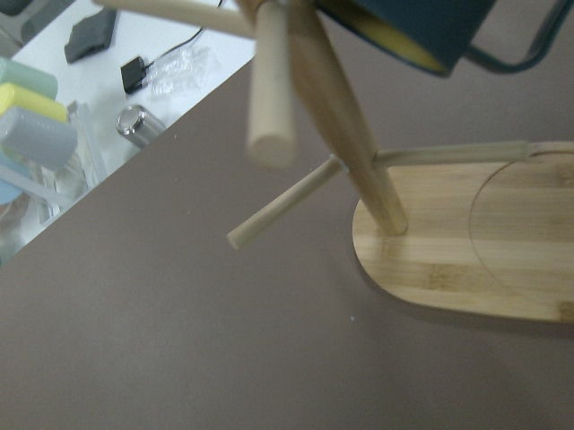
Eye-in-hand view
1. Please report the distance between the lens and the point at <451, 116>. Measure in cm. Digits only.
38.0
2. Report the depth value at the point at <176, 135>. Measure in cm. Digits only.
53.7
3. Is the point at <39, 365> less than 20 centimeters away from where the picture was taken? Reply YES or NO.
NO
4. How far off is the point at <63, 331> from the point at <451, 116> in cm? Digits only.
47.3
